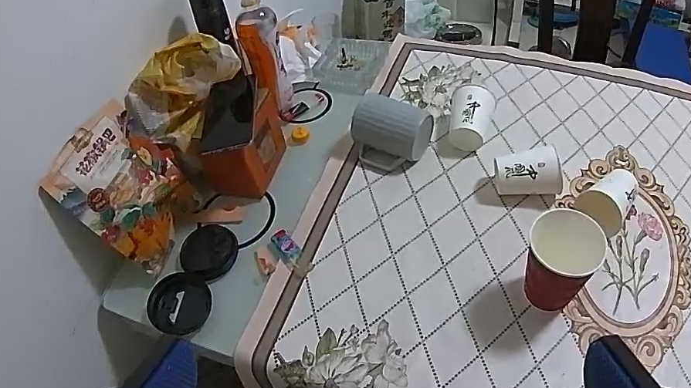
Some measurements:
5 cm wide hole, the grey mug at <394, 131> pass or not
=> No
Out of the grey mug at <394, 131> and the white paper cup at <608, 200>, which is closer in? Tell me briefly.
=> The white paper cup.
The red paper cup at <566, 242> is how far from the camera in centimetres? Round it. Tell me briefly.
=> Depth: 49 cm.
